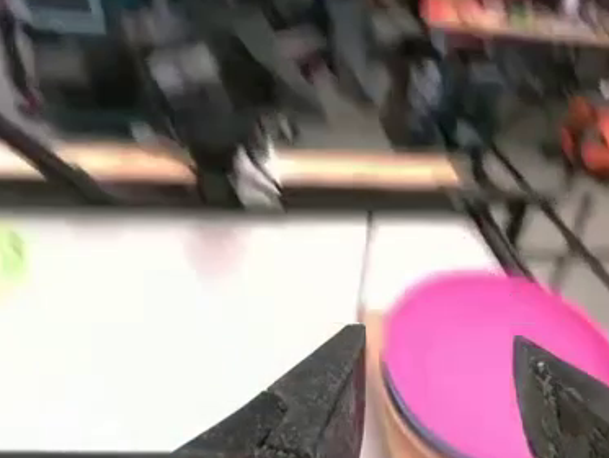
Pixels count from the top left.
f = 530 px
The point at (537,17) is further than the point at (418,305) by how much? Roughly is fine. 252 cm
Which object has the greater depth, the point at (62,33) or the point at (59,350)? the point at (62,33)
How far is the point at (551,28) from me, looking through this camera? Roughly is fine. 281 cm
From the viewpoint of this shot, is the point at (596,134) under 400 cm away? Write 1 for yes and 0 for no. 1
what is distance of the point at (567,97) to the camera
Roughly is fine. 304 cm
